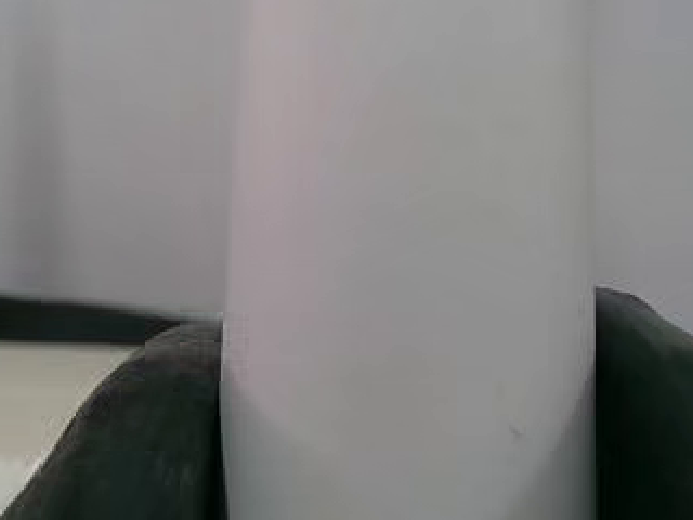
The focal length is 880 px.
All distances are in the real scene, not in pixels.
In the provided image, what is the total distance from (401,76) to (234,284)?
23 millimetres

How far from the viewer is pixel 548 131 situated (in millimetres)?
75

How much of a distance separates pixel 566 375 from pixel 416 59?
29 millimetres

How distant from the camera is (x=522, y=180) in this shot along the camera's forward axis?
7.3 centimetres

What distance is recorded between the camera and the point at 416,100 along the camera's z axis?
7.1 centimetres

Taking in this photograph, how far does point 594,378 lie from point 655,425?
0.40 inches

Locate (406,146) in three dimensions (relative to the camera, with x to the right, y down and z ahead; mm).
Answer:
(5, -9, 71)

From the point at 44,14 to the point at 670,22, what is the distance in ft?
1.234

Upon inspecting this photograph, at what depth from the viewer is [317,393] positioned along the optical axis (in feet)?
0.231

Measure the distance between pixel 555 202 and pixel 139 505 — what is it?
4.2 cm

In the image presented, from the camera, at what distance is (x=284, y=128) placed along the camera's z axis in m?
0.075

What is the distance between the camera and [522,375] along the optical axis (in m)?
0.072

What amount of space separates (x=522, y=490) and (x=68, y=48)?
54.2 cm

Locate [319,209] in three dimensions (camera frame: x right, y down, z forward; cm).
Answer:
(-0.2, -0.4, 7.2)

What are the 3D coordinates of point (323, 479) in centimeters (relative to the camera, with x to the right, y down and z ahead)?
(-0.2, 1.8, 7.0)

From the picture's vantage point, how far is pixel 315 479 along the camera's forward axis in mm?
70

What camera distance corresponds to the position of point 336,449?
7.0cm

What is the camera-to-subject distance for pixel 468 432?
70 mm
